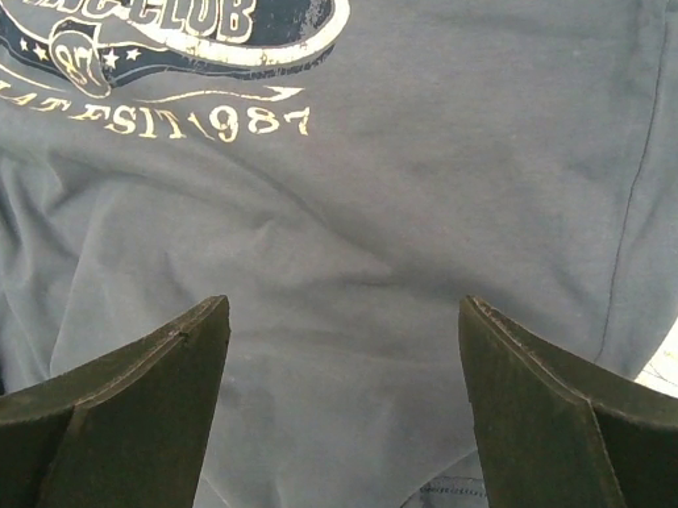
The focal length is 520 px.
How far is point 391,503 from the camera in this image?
18.4 cm

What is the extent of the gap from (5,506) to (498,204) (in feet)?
0.614

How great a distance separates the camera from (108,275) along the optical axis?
0.255 m

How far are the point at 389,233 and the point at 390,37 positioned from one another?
8.4 cm

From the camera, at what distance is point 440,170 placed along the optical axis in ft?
0.703

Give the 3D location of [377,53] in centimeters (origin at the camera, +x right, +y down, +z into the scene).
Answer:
(1.6, -8.6, 21.9)

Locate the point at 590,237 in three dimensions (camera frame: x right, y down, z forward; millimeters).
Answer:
(97, -6, 197)

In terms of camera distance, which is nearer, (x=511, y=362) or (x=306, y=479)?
(x=511, y=362)

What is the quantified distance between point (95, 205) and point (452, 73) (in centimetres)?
18.3

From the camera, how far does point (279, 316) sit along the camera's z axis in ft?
0.782

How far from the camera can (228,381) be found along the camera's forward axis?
9.52 inches

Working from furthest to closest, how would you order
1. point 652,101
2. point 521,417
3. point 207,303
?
point 652,101 > point 207,303 > point 521,417

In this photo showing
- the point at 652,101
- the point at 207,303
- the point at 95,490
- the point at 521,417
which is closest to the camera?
the point at 95,490

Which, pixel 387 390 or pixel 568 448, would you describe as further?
pixel 387 390

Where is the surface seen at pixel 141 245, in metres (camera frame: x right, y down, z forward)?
(-0.097, -0.004, 0.255)

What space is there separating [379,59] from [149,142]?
11.9 centimetres

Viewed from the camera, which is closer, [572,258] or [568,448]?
[568,448]

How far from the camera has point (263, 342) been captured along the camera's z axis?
0.780ft

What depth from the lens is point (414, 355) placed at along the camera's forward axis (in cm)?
21.3

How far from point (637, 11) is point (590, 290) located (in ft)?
0.340

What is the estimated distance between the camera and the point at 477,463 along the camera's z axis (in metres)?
0.195

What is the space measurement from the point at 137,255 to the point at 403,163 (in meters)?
0.137

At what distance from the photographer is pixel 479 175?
0.688 feet
